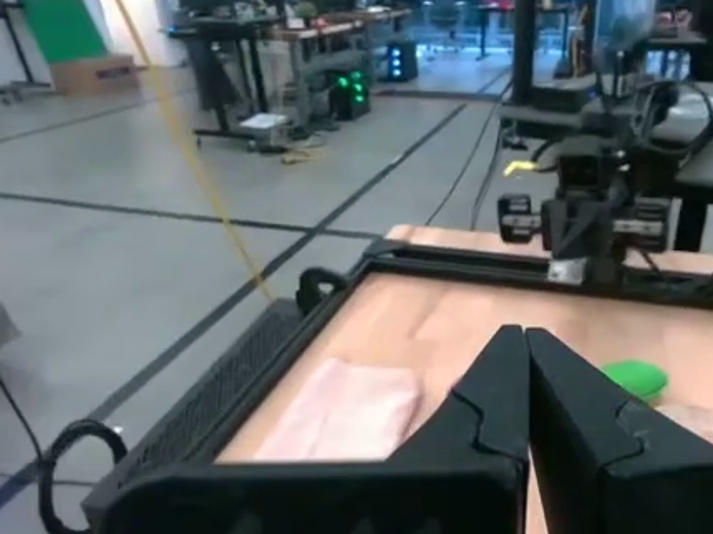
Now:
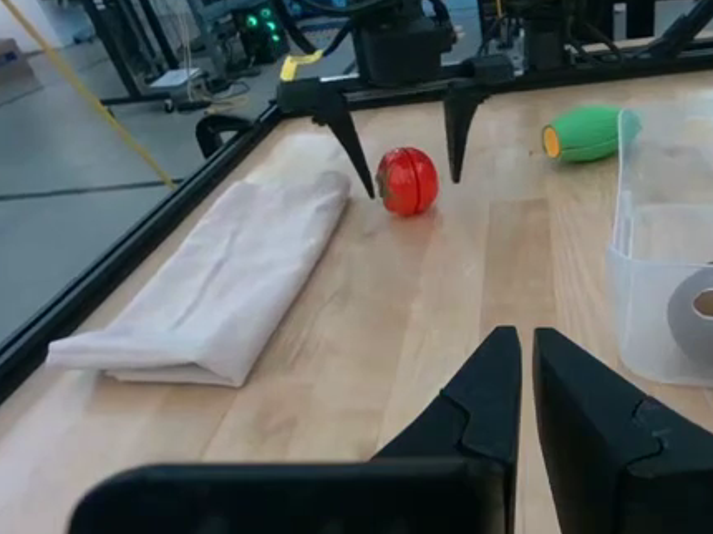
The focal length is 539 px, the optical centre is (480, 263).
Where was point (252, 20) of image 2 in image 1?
[343, 81]
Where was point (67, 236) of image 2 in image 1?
[137, 256]
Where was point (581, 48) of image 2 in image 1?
[633, 269]
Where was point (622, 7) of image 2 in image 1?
[677, 203]
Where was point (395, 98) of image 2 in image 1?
[469, 276]
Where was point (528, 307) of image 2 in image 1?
out of view
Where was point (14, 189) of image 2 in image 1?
[100, 199]
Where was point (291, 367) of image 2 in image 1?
out of view
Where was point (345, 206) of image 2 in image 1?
[416, 404]
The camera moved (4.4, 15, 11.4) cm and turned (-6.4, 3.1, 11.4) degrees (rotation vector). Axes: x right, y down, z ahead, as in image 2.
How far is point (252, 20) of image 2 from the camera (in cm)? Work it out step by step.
Same point in image 1: (343, 81)
Lens distortion: small
Without the rotation = (343, 81) rotated by (6.4, -3.1, -11.4) degrees = (263, 44)
Parallax in y = 44 - 20 = 24 px
Pixels from centre = 44 - 263 = -219 px
Depth = (focal length * move down - pixels from centre * move ahead) / parallax = (539 * 15 - (-219) * 11.4) / 24 = (8085 - (-2496.6)) / 24 = 10581.6 / 24 = 440.9 cm
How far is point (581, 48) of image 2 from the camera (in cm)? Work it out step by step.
Same point in image 1: (633, 269)
Lens distortion: small
Without the rotation = (633, 269) rotated by (6.4, -3.1, -11.4) degrees = (595, 182)
Parallax in y = 182 - 48 = 134 px
Pixels from centre = 182 - 263 = -81 px
Depth = (focal length * move down - pixels from centre * move ahead) / parallax = (539 * 15 - (-81) * 11.4) / 134 = (8085 - (-923.4)) / 134 = 9008.4 / 134 = 67.2 cm
